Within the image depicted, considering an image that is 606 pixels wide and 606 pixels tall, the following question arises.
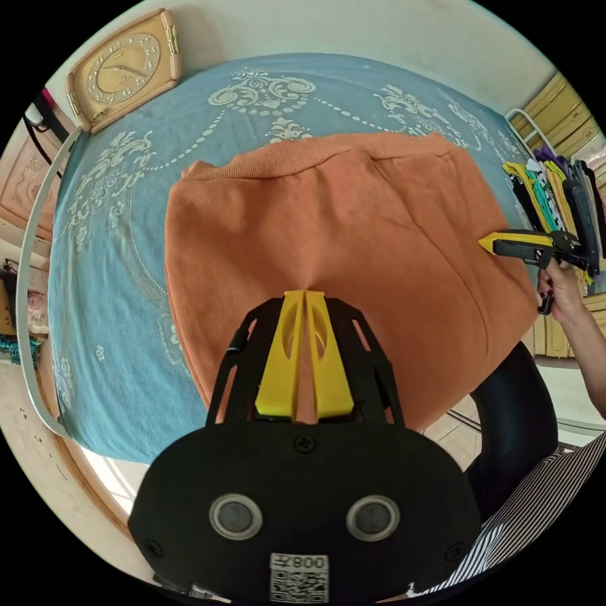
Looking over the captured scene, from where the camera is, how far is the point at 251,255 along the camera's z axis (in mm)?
213

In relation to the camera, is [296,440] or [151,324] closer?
[296,440]

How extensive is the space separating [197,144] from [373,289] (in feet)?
1.364

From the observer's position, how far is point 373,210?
0.735 feet

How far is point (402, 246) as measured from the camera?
0.218 m

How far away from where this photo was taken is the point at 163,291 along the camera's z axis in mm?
229

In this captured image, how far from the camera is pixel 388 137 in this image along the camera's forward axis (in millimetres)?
242

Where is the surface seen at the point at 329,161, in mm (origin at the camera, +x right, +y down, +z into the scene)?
(38, -200, 224)

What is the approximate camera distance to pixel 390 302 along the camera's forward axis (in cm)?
20.8

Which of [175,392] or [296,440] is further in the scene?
[175,392]

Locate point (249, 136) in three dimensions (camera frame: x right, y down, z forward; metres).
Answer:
(-0.103, -0.313, 0.267)

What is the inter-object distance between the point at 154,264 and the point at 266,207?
0.189 m

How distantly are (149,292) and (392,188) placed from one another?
0.387m

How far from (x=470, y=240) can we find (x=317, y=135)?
1.105 ft

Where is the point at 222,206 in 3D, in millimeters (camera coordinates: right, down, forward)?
(-97, -116, 200)

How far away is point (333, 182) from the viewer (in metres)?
0.227

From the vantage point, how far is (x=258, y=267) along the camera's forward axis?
0.213 meters

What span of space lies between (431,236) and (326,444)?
288 millimetres

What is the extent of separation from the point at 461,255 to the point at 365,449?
0.303m

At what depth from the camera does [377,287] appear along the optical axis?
0.211 metres

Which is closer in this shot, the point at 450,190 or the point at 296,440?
the point at 296,440
